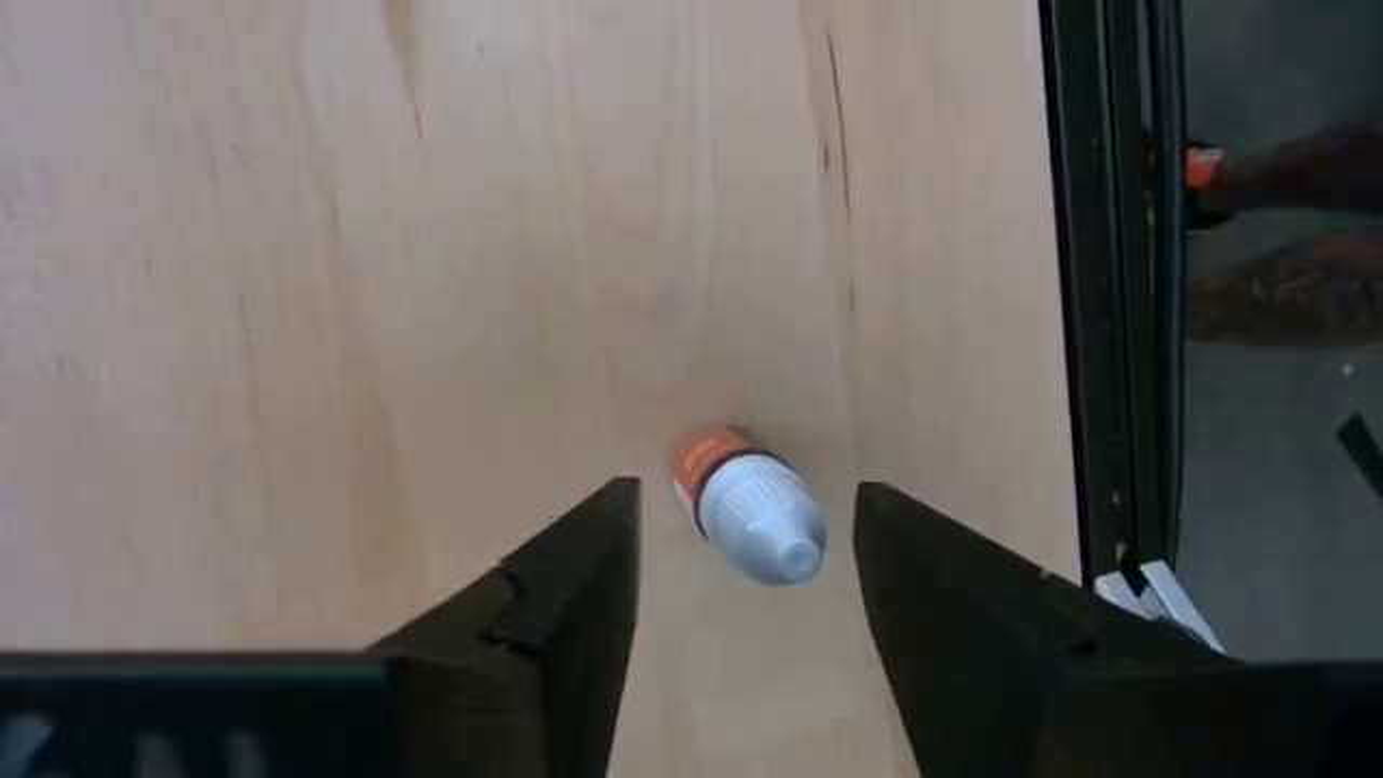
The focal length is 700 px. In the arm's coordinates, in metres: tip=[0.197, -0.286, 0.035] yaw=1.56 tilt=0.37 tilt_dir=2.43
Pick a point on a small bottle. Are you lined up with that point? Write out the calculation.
Small bottle: pixel (742, 493)
Going straight down, the gripper lands at: (761, 517)
Gap right in the picture: about -0.003 m
Gap up in the picture: about 0.004 m
Picture right, in the arm's axes = (cos(yaw), sin(yaw)) = (cos(1.56), sin(1.56)) = (0.011, 1.000)
Picture up, in the arm's axes = (-sin(yaw), cos(yaw)) = (-1.000, 0.011)
Move = gap right * picture right + gap up * picture up = -0.003 * (0.011, 1.000) + 0.004 * (-1.000, 0.011) = (-0.004, -0.003) m
Target = tip + move = (0.197, -0.286) + (-0.004, -0.003) = (0.193, -0.289) m
Distance to move = sqrt((-0.004)^2 + (-0.003)^2) = 0.005 m
Lined up (within 0.02 m)? 0.005 < 0.02, so yes
